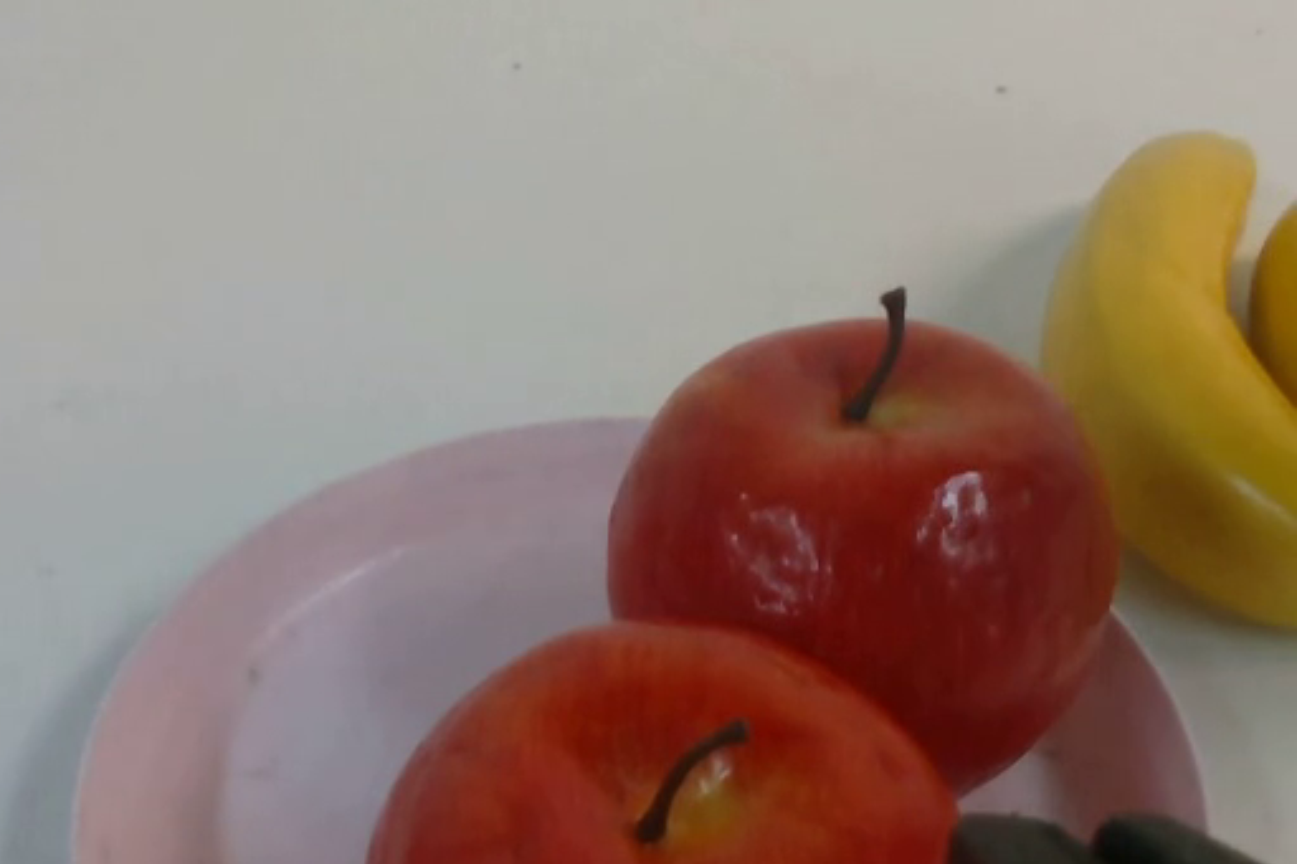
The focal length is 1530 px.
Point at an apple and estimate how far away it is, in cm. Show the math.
Pixel: (872, 495)
Endpoints: (665, 404), (1099, 629)
Apparent size = √((1099 − 665)² + (629 − 404)²) = 489 px
Physical size ≈ 7.4 cm
Distance = focal length × physical size ÷ apparent size = 1530 × 7.4 ÷ 489 = 23.2 cm
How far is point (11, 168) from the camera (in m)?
0.48
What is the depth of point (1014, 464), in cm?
22.3
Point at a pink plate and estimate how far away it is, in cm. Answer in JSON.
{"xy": [264, 718], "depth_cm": 29.3}
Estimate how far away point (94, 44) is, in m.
0.55
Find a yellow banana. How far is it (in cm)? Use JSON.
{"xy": [1186, 419], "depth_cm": 29.2}
